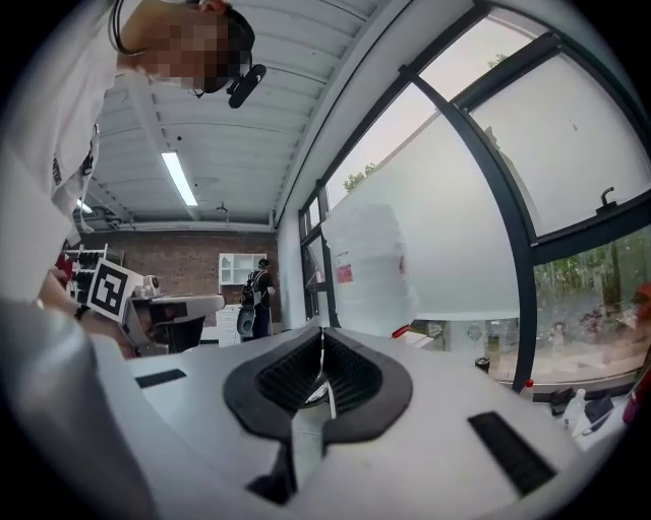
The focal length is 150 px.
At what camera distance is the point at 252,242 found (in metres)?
3.394

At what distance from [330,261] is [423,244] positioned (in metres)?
1.137

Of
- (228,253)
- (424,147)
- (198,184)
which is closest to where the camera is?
(424,147)

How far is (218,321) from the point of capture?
2.250 m

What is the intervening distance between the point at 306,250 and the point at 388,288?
7.649 ft

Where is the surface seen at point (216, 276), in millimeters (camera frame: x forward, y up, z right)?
(2885, -490, -2363)

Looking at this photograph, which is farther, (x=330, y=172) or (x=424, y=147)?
(x=330, y=172)

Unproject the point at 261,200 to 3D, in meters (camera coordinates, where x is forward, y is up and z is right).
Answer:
(2.850, 1.077, -1.274)

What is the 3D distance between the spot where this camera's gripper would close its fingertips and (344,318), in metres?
0.418

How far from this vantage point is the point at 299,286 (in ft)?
8.386

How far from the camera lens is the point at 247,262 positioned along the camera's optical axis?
3.039m

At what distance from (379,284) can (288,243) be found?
2393mm

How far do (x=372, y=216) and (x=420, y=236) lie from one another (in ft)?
1.987

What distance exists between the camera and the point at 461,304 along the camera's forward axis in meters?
0.628

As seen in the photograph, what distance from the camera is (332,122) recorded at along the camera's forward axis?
3.968ft

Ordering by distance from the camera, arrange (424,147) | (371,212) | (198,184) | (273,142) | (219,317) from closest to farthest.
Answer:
(371,212)
(424,147)
(273,142)
(198,184)
(219,317)

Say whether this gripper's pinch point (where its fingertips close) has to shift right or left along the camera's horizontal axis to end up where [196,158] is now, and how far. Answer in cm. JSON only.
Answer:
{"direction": "left", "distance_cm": 176.7}

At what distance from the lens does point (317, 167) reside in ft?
5.978

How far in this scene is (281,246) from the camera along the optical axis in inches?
124.80

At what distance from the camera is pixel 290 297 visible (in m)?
2.468

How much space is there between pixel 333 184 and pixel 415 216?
1.305 m

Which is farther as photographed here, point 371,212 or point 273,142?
point 273,142

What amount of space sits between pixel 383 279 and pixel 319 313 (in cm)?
224.7

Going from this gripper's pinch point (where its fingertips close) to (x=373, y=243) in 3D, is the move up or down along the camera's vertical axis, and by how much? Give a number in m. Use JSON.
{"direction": "up", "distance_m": 0.085}

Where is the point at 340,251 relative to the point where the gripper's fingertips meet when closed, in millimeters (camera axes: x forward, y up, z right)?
(394, 62, 55)

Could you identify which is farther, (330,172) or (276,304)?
(276,304)

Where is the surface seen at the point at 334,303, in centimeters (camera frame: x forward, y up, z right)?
(172.3, -56.9, 9.9)
